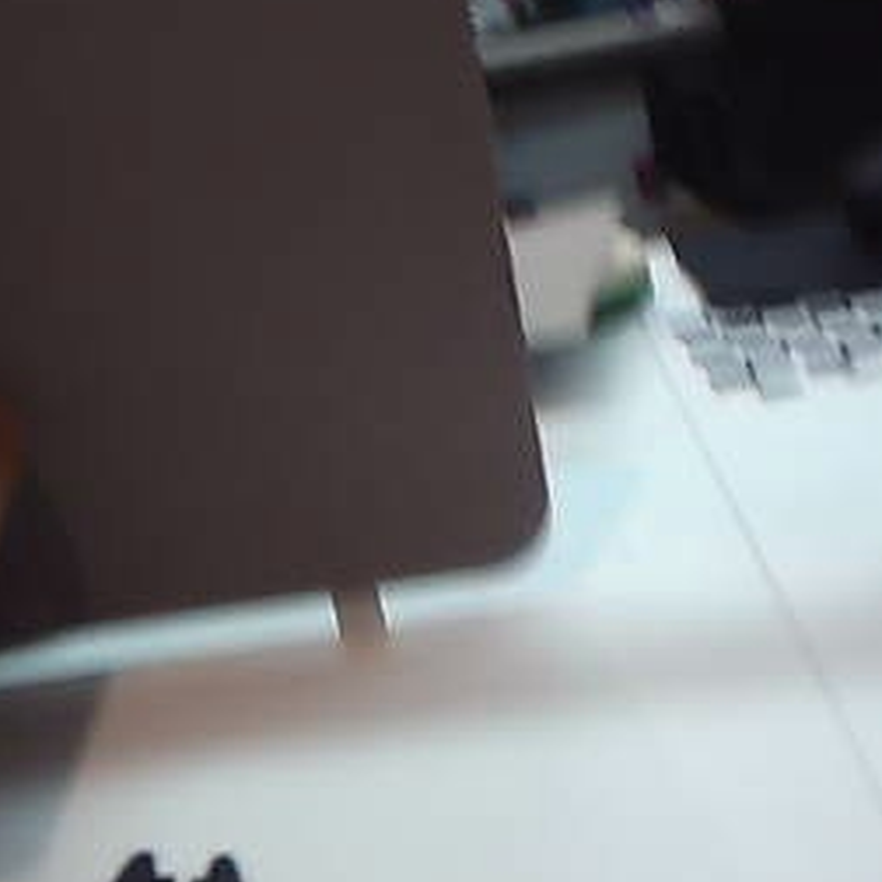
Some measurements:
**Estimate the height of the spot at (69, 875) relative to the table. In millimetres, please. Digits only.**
0

